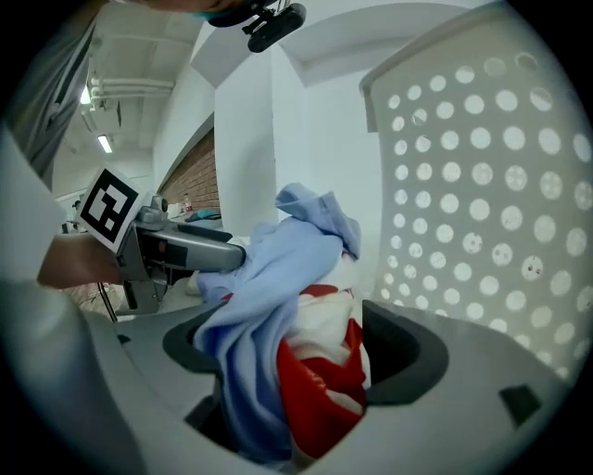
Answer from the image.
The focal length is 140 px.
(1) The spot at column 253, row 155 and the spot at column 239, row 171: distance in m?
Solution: 0.095 m
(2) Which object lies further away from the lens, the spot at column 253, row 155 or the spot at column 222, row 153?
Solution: the spot at column 222, row 153
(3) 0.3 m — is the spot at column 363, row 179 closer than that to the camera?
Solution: no
